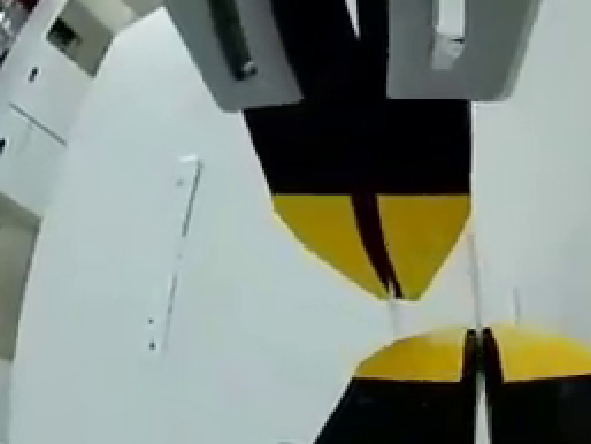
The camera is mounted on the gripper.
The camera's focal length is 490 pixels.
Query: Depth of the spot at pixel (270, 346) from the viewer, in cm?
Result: 49.2 cm
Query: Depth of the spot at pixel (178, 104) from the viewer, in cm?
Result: 79.5 cm
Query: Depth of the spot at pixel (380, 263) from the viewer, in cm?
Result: 12.2 cm
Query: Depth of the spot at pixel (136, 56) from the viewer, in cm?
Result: 102.3 cm
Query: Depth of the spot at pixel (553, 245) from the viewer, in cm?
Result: 33.9 cm
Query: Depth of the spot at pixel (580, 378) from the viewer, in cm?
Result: 7.7 cm
